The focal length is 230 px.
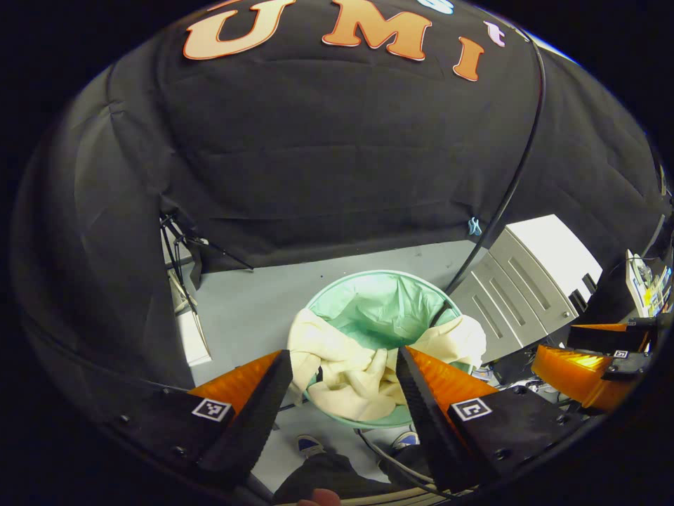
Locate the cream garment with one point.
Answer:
(354, 372)

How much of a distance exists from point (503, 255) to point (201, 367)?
4.051ft

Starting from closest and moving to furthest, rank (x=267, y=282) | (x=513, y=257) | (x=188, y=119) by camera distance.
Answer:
(x=188, y=119) < (x=513, y=257) < (x=267, y=282)

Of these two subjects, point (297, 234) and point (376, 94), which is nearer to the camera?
point (376, 94)

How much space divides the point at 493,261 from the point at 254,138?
0.884 meters

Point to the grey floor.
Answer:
[246,309]

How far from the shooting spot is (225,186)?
67.1 centimetres

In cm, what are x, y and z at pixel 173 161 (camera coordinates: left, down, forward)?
(53.8, -33.7, 53.0)

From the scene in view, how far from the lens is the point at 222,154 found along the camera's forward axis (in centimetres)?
57.0

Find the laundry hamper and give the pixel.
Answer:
[386,281]

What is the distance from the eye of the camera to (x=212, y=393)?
7.8 centimetres

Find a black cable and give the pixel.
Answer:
(512,183)

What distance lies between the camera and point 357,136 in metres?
0.598

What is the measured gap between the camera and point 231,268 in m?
1.050

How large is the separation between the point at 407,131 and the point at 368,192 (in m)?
0.297

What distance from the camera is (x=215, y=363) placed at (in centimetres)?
72.4

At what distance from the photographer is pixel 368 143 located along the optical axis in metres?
0.622

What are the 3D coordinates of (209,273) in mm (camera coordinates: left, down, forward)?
(665, 120, 1032)

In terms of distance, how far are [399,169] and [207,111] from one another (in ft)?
2.174

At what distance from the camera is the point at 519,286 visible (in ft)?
1.680

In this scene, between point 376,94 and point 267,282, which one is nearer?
point 376,94

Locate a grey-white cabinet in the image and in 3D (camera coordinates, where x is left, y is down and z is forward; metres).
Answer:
(533, 281), at (-0.564, 0.091, 0.455)
